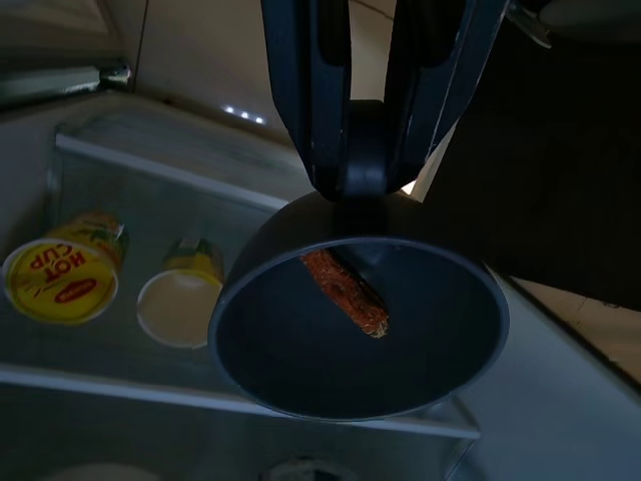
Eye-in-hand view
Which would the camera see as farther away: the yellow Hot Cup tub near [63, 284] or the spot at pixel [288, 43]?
yellow Hot Cup tub near [63, 284]

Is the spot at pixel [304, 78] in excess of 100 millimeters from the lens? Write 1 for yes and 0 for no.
0

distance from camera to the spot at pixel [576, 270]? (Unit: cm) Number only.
96.2

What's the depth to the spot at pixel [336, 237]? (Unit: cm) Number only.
8.4

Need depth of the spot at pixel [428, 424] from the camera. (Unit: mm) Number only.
364

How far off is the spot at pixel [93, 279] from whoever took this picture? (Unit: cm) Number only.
31.7

